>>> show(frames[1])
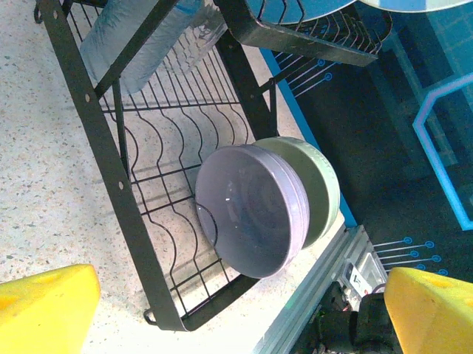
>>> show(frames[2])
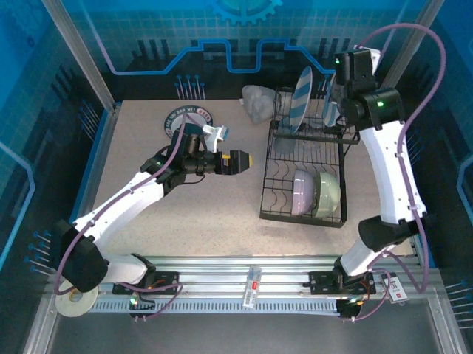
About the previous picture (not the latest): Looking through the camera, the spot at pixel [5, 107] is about 29 centimeters away.
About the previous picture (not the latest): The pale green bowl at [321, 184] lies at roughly 33 centimeters from the camera.
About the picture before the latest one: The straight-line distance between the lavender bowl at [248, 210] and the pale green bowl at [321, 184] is 10 centimeters.
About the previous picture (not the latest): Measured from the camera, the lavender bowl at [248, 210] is 38 centimeters away.
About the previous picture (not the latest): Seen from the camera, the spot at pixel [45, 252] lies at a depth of 27 centimeters.
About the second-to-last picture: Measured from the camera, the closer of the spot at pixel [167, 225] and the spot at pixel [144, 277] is the spot at pixel [144, 277].
